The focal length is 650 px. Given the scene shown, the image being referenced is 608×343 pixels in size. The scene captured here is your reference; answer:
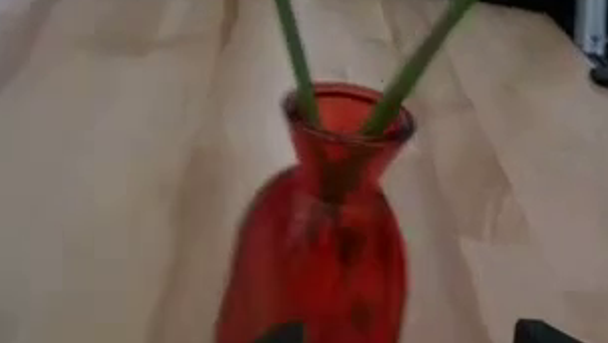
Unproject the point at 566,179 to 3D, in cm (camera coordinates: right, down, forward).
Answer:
(16.1, 0.5, 38.7)

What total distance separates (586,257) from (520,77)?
0.23 metres

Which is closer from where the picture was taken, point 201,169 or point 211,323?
point 211,323

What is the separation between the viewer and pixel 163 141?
36.3cm

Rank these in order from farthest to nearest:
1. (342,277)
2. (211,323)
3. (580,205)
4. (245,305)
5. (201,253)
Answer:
(580,205) → (201,253) → (211,323) → (245,305) → (342,277)

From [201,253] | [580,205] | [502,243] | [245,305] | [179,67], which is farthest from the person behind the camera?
[179,67]

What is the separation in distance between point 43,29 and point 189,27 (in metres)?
0.10

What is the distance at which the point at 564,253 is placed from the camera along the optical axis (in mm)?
319

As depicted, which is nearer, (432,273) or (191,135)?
(432,273)

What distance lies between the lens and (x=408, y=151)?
389mm

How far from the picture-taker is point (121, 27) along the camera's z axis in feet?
1.60

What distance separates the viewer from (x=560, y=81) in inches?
20.83

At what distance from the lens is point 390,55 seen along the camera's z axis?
518 millimetres

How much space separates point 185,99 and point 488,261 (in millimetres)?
209

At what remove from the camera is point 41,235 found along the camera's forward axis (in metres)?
0.28

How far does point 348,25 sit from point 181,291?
355 mm

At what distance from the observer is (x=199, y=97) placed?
0.41 meters

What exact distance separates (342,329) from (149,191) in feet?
0.55

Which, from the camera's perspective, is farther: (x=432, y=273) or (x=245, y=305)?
(x=432, y=273)

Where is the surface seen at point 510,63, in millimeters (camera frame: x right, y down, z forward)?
(173, -90, 543)

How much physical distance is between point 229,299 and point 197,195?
11.7 centimetres

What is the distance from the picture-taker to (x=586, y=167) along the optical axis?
1.323 ft

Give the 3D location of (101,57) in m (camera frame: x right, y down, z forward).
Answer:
(-0.130, -0.073, 0.441)
